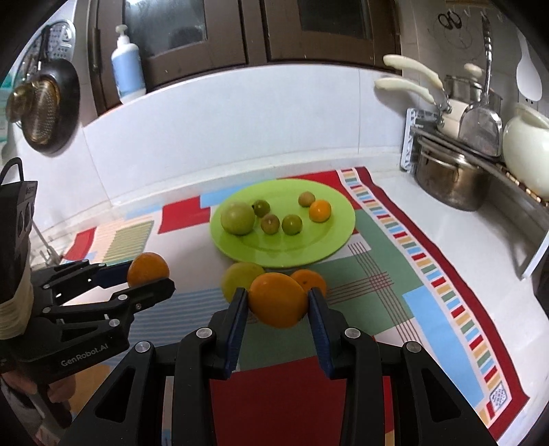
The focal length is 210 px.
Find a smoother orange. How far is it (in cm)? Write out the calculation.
Position in the image: (278, 299)
Edge pixels: (251, 283), (302, 317)
Size in pixels = sqrt((302 - 251)^2 + (317 - 283)^2) = 61 px
Physical size: about 3.4 cm
Depth = focal length * physical size / size in pixels = 210 * 3.4 / 61 = 11.7 cm
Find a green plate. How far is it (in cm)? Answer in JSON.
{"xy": [329, 240], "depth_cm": 27.0}
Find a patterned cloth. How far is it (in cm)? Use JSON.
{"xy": [395, 274], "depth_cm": 23.1}
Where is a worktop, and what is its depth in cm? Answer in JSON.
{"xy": [456, 233], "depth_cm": 27.0}
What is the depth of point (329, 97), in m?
0.348
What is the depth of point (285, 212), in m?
0.343
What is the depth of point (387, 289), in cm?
21.7
